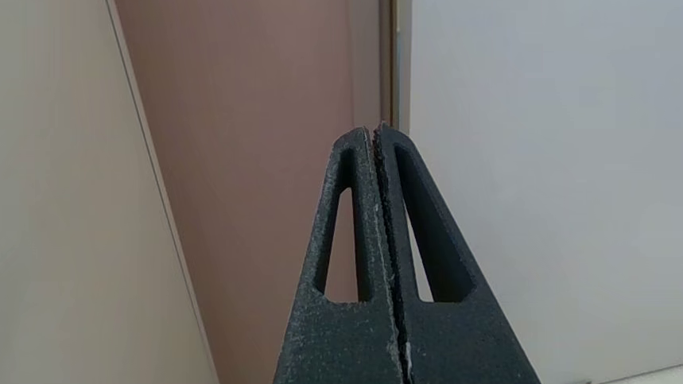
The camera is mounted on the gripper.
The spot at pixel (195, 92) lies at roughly 64.2 cm from the camera.
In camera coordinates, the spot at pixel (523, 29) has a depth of 56.2 cm.
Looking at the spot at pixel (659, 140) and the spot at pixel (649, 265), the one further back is the spot at pixel (649, 265).
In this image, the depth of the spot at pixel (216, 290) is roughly 82.9 cm.
